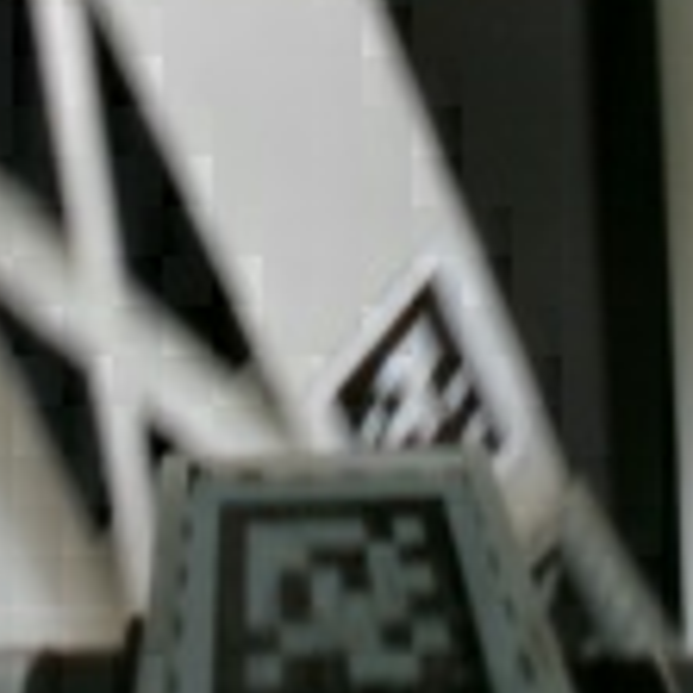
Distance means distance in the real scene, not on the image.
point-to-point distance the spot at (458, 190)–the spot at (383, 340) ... 10.8 centimetres
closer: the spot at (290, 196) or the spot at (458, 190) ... the spot at (290, 196)
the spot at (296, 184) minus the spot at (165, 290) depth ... -10.0 centimetres
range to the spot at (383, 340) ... 14.8 centimetres
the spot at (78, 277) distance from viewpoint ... 14.7 centimetres
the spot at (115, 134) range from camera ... 23.2 centimetres
